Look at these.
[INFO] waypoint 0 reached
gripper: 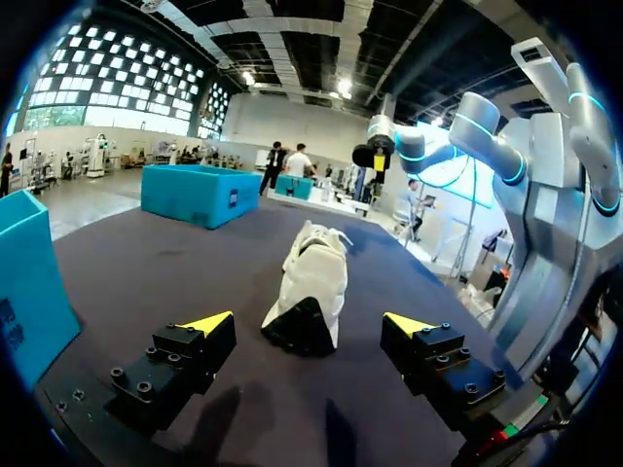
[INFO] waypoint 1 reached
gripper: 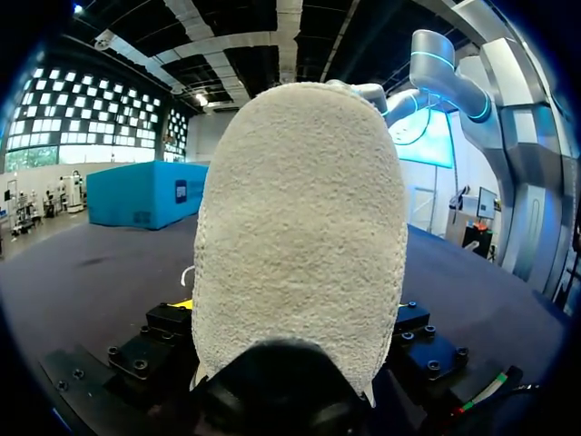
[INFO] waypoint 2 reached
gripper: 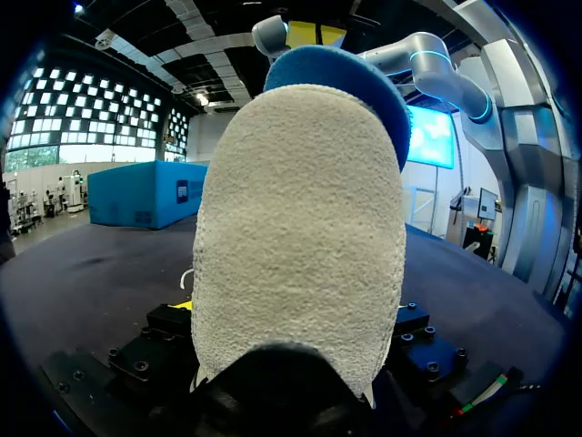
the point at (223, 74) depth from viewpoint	3684 mm
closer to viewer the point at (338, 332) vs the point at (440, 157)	the point at (338, 332)
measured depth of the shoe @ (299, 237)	45 mm
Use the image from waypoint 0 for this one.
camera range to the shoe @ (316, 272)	189 mm
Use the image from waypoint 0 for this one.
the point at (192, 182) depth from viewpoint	452 mm
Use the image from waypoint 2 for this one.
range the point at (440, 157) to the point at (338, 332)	2212 mm
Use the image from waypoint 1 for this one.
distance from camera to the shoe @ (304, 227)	44 mm
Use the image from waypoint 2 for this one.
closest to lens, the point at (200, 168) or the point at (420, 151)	the point at (200, 168)
